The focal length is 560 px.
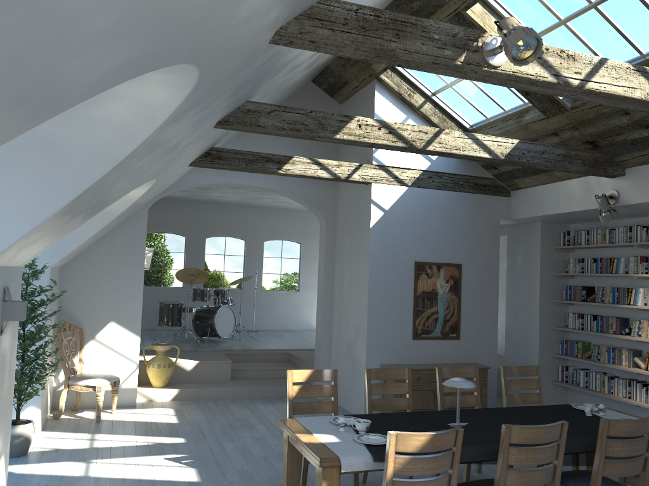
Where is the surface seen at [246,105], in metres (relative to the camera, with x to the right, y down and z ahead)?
(-0.68, -1.19, 4.86)

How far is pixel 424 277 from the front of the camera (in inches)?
299

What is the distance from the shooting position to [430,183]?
304 inches

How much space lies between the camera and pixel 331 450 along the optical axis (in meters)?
3.54

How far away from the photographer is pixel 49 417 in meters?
6.75

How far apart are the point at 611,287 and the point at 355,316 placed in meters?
3.44

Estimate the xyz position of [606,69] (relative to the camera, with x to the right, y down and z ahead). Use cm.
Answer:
(183, -113, 366)

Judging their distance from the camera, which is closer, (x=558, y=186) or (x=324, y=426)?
(x=324, y=426)

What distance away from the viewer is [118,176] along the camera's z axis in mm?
3648

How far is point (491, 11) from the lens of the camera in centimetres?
563

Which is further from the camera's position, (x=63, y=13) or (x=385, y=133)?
(x=385, y=133)

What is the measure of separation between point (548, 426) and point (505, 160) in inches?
124

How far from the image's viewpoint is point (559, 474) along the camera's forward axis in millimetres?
3448

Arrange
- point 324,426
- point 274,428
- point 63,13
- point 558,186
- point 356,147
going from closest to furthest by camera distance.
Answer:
point 63,13
point 324,426
point 274,428
point 558,186
point 356,147

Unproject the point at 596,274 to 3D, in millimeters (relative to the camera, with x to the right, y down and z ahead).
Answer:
(3666, 423, 7570)

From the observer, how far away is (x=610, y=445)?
3561 mm

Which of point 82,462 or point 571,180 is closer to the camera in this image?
point 82,462

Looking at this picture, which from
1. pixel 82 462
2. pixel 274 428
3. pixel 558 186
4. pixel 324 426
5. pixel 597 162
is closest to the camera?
pixel 324 426

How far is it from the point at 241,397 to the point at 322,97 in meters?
4.66

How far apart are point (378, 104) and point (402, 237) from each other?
181cm

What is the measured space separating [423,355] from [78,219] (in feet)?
16.2

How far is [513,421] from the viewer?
447 centimetres

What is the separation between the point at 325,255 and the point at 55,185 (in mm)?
5551
